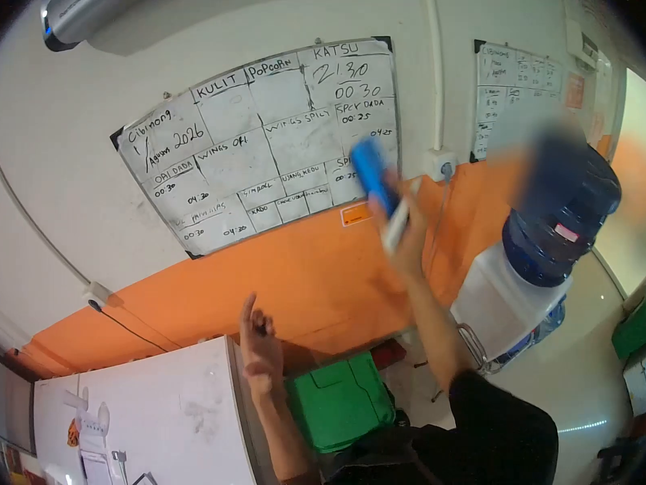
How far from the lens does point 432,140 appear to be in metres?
0.56

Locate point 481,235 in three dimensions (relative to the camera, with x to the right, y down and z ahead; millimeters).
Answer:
(714, -39, 954)

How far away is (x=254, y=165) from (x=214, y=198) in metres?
0.12

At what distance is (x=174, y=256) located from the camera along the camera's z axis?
57.2cm

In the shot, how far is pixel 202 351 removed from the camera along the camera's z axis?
76.4 centimetres

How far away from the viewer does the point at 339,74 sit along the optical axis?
15.98 inches

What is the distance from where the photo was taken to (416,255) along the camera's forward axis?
342 mm

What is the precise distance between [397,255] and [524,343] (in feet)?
3.03

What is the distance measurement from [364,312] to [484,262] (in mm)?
629

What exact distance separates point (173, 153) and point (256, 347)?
1.324ft

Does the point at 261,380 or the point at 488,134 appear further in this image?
the point at 488,134

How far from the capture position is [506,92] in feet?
1.59

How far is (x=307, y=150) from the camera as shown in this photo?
0.51 m

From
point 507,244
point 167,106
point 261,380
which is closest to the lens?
point 261,380

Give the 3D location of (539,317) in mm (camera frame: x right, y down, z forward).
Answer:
(684, 224, 525)

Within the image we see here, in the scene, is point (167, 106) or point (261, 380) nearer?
point (261, 380)

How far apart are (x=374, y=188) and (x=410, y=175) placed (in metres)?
0.37

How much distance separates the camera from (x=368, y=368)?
914mm

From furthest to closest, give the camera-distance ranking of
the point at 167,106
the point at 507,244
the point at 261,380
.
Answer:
the point at 507,244 > the point at 167,106 > the point at 261,380

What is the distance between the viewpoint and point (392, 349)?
59.66 inches

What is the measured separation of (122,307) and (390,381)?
141.8 cm

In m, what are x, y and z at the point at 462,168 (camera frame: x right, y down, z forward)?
(0.441, -0.237, 0.672)

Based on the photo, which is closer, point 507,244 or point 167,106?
point 167,106
